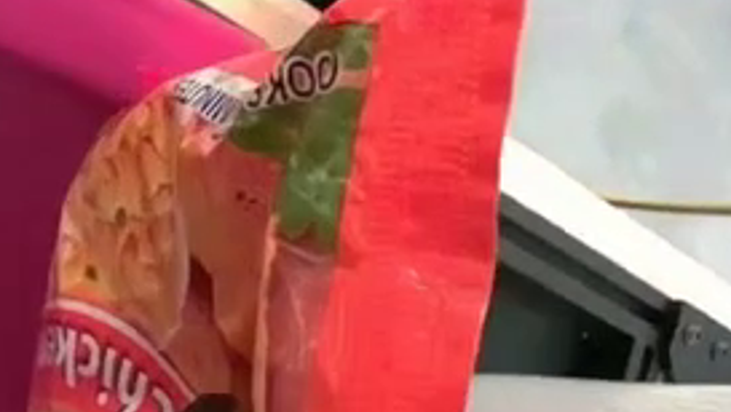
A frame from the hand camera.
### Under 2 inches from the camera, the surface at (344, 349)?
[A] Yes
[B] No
B

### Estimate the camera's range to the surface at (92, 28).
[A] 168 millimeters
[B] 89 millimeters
A

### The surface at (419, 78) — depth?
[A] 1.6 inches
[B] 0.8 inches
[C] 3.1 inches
C

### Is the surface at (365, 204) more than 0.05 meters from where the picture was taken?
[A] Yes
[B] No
A

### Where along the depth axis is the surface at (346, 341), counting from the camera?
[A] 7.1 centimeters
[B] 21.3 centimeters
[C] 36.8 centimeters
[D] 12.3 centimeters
A

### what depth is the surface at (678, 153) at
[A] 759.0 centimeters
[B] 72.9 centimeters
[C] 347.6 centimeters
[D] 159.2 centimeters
D

